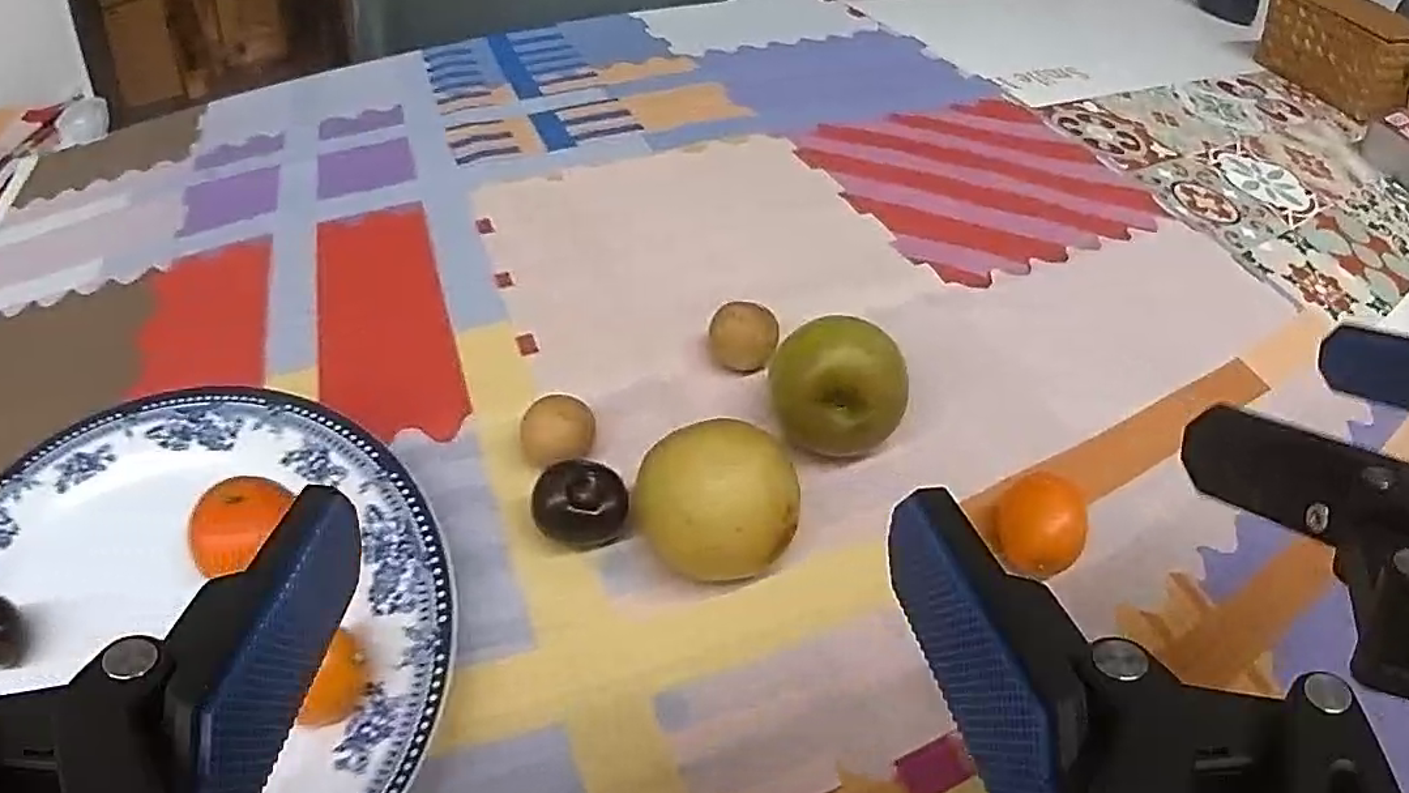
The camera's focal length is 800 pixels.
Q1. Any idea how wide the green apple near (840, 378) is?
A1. 4.6 centimeters

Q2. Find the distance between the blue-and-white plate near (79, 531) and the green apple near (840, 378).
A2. 28.4 centimeters

